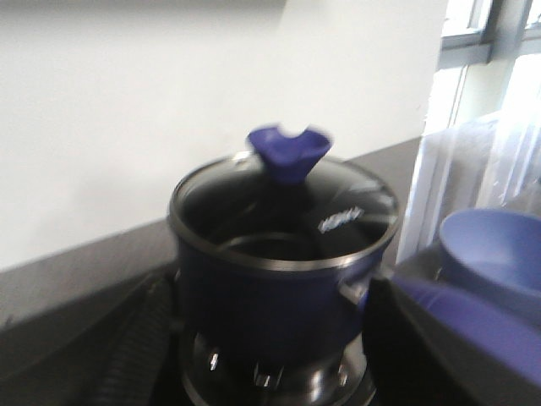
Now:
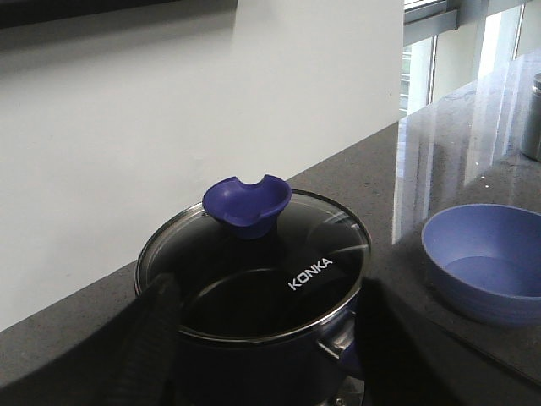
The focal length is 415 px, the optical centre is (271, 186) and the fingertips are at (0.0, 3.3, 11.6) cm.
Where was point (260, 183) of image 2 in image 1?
[300, 136]
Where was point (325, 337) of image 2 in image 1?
[346, 282]
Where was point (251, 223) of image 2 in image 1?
[292, 161]
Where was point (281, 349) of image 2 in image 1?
[301, 285]
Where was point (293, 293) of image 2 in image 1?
[320, 236]
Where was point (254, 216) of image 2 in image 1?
[295, 155]
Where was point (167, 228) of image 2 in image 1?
[202, 171]
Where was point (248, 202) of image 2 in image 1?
[290, 147]
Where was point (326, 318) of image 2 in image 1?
[351, 260]
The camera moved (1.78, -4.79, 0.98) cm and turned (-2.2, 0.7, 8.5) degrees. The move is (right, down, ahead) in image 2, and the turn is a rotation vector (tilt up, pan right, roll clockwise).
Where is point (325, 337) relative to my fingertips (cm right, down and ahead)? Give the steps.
In image 1: (346, 282)
Lens distortion: small
With the camera's turn undone = (346, 282) rotated by (2.2, -0.7, -8.5) degrees = (352, 254)
Parallax in y = 254 - 337 = -83 px
Pixels from centre = 254 - 186 = 68 px
Depth = (focal length * move down - pixels from centre * move ahead) / parallax = (415 * (-4.79) - 68 * 0.98) / (-83) = (-1987.85 - 66.64) / (-83) = -2054.49 / (-83) = 24.8 cm
Right of the camera = (x - centre x) * depth / focal length = (325 - 271) * 24.8 / 415 = 3.2 cm
Down from the camera = (y - centre y) * depth / focal length = (337 - 186) * 24.8 / 415 = 9.0 cm
Offset = (right, down, depth) - fingertips = (3.2, 9.0, 24.8) - (0.0, 3.3, 11.6) = (3.2, 5.7, 13.2) cm
If I closed now, would that point be between the fingertips? no
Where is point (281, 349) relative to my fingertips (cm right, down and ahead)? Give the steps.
In image 1: (301, 285)
Lens distortion: small
With the camera's turn undone = (301, 285) rotated by (2.2, -0.7, -8.5) degrees = (309, 263)
Parallax in y = 263 - 349 = -86 px
Pixels from centre = 263 - 186 = 77 px
Depth = (focal length * move down - pixels from centre * move ahead) / parallax = (415 * (-4.79) - 77 * 0.98) / (-86) = (-1987.85 - 75.46) / (-86) = -2063.31 / (-86) = 24.0 cm
Right of the camera = (x - centre x) * depth / focal length = (281 - 271) * 24.0 / 415 = 0.6 cm
Down from the camera = (y - centre y) * depth / focal length = (349 - 186) * 24.0 / 415 = 9.4 cm
Offset = (right, down, depth) - fingertips = (0.6, 9.4, 24.0) - (0.0, 3.3, 11.6) = (0.6, 6.1, 12.4) cm
If I closed now, would that point be between the fingertips? no
